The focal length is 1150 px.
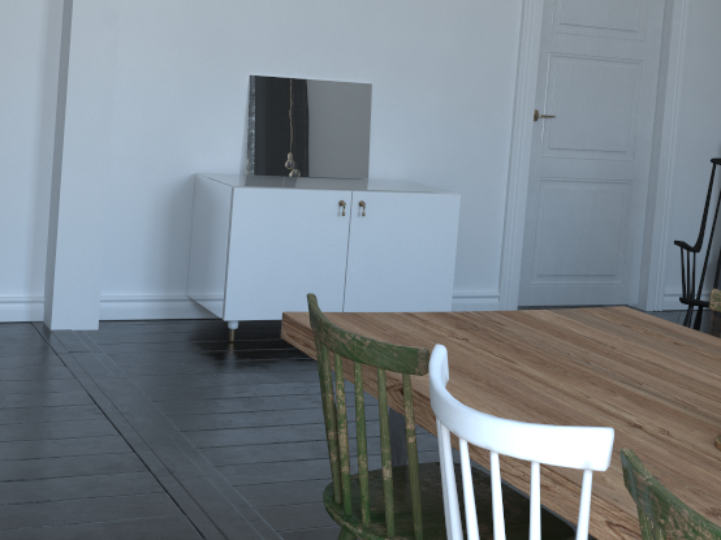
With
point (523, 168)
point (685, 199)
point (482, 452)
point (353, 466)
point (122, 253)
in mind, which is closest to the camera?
point (482, 452)

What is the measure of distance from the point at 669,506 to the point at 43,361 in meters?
3.72

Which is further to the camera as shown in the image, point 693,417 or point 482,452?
point 693,417

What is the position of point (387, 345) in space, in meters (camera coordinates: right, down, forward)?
(0.05, 0.13, 2.09)

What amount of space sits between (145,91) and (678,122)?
3.30 meters

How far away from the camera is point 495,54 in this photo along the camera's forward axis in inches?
249

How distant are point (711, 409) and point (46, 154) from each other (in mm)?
3793

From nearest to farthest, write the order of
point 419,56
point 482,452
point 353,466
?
point 482,452 < point 353,466 < point 419,56

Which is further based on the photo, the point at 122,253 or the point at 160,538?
the point at 122,253

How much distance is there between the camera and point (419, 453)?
13.5 feet

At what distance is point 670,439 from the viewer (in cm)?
205

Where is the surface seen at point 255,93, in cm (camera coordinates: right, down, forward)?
(-53, -89, 570)

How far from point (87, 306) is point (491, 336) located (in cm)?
305

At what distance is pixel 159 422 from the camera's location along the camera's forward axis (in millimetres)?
4142

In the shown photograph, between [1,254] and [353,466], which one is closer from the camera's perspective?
[353,466]

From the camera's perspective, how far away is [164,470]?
3.69 m

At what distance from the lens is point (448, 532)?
1.95 m

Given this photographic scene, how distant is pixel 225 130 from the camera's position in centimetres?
569

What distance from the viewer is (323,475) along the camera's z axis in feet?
12.4

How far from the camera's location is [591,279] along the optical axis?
6970 millimetres

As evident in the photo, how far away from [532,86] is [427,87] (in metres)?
0.66

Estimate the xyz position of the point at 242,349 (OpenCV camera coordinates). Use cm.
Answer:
(-54, 36, 528)

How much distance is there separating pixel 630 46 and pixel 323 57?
203 cm
